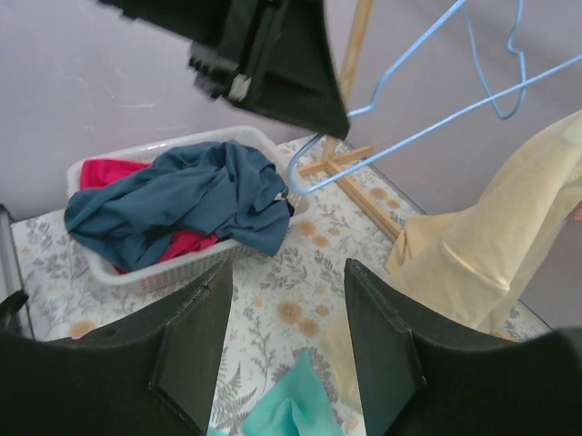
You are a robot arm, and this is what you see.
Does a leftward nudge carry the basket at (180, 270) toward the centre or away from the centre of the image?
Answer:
away from the centre
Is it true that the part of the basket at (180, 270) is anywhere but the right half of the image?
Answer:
yes
